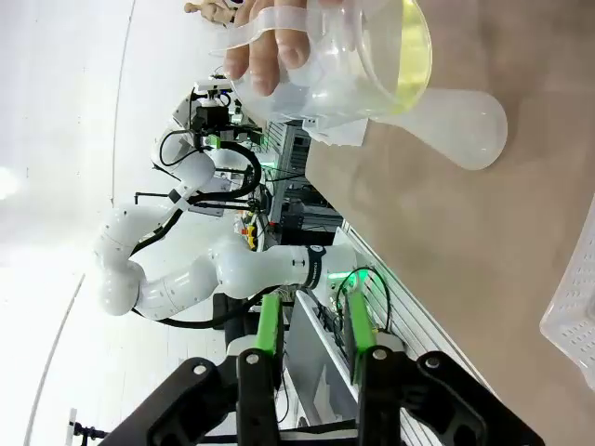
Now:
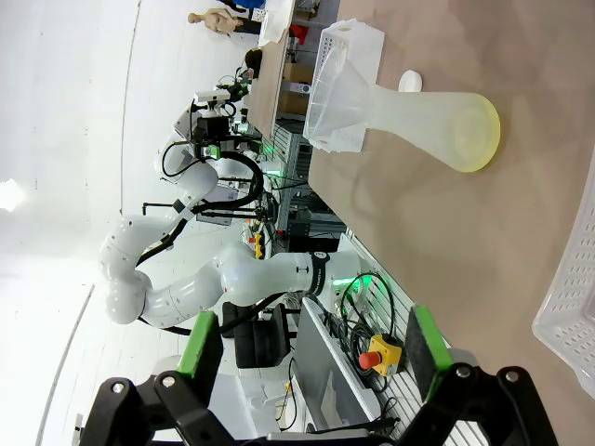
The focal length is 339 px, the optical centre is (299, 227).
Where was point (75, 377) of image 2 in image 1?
[65, 368]
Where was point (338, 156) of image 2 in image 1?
[339, 149]
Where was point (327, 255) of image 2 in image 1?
[323, 248]
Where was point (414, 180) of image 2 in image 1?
[416, 176]
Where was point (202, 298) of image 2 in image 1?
[196, 290]
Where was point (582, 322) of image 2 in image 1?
[586, 322]
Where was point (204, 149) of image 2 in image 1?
[203, 138]
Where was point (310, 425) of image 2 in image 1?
[302, 418]
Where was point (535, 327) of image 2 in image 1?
[543, 326]
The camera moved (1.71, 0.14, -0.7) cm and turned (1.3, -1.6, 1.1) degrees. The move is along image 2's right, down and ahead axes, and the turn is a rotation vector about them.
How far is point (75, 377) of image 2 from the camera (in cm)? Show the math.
Same point in image 1: (65, 368)
Lens distortion: too large to triangulate
Depth by eye ≈ 239.4 cm
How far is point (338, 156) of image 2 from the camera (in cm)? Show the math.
Same point in image 1: (339, 149)
Lens distortion: small
With the camera's turn undone = (339, 149) rotated by (-1.3, 1.6, -1.1) degrees = (347, 156)
Disparity in x = 347 - 338 = 9 px, too small to triangulate
Depth by eye ≈ 81.4 cm
